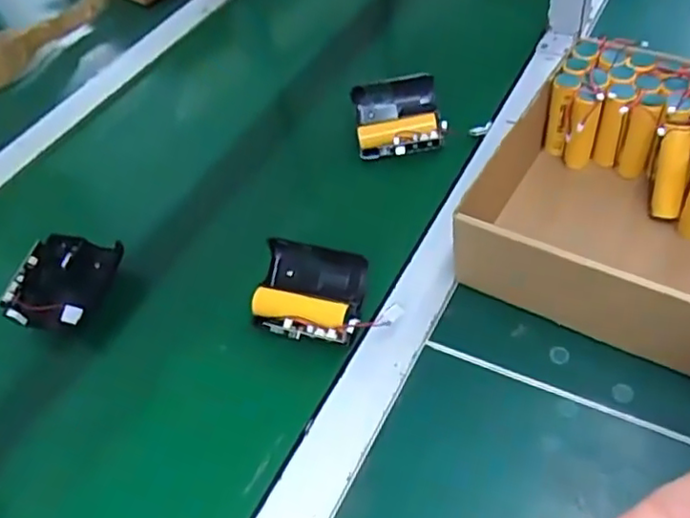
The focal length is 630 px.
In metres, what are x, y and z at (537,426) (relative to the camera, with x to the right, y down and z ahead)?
(0.125, 0.109, 0.399)

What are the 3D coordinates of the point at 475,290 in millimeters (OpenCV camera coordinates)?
(98, 23, 465)

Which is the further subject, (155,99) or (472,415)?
(155,99)

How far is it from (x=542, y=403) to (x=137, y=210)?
74.5cm

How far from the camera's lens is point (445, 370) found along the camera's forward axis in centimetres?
43.0

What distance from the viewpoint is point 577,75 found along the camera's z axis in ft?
1.638

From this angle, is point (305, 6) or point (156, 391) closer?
point (156, 391)

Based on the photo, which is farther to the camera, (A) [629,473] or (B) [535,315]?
(B) [535,315]

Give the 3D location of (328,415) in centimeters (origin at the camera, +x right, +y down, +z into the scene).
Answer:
(-1.1, 10.5, 42.3)

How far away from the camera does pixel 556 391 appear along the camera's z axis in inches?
16.07

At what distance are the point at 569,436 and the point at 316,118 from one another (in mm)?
710

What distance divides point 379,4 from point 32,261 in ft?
2.528

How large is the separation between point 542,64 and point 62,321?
509 millimetres

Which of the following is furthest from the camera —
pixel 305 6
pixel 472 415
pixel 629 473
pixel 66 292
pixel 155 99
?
pixel 305 6

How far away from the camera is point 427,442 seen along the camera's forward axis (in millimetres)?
402

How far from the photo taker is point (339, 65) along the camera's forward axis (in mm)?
1042

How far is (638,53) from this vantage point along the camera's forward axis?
0.500 m

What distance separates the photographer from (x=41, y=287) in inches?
20.78

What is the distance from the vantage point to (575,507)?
36.3cm

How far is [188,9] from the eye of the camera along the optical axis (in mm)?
818

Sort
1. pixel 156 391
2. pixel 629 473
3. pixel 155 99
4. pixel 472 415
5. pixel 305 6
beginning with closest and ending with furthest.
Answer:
pixel 629 473
pixel 472 415
pixel 156 391
pixel 155 99
pixel 305 6

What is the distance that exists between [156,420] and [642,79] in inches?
17.62

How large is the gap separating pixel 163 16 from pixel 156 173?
226mm
